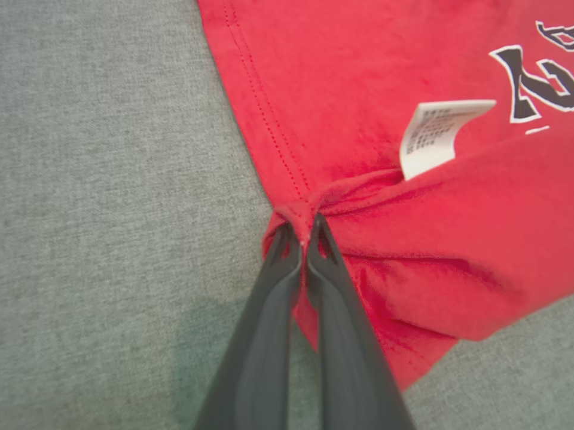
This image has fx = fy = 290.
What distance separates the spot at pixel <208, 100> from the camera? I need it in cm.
12.8 centimeters
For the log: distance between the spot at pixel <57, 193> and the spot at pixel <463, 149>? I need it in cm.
17.4 centimeters
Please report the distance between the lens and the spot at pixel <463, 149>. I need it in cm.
13.6 centimeters
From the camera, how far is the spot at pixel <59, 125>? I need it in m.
0.115 meters
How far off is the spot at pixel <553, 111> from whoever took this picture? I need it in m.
0.161 meters
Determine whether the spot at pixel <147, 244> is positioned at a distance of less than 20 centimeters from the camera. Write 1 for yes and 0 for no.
1
